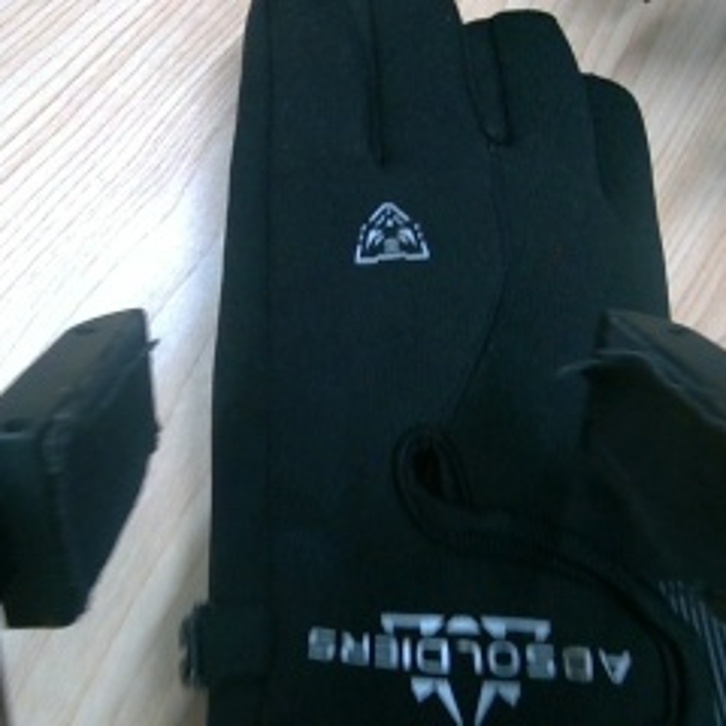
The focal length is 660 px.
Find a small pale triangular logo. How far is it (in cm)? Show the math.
Position in the image: (391, 240)
Edge pixels: (358, 236), (419, 230)
Apparent size = sqrt((419 - 358)^2 + (236 - 230)^2) = 61 px
True size ≈ 1.2 cm
Distance = focal length * true size / apparent size = 660 * 1.2 / 61 = 13.0 cm
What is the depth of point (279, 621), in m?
0.095
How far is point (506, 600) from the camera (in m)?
0.098
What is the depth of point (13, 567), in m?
0.073
